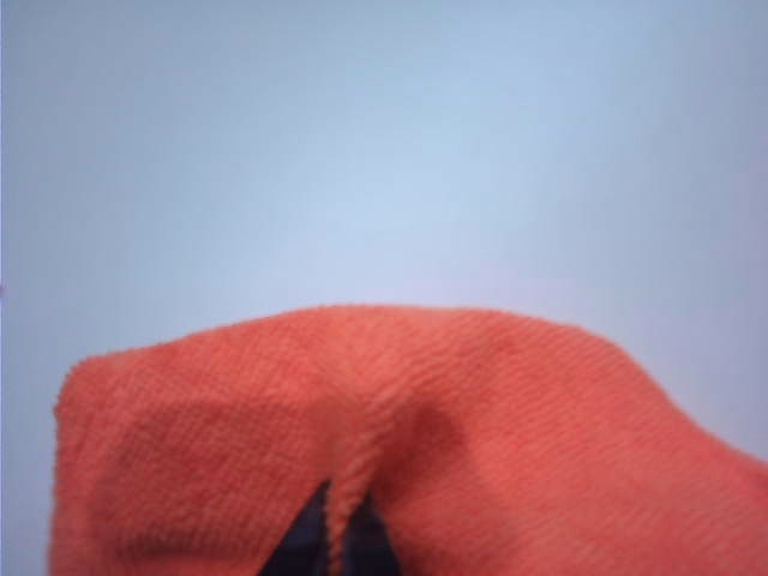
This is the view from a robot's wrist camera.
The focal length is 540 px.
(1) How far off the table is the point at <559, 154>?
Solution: ~0.0 in.
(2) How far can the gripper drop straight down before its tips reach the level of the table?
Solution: ~2.6 in.
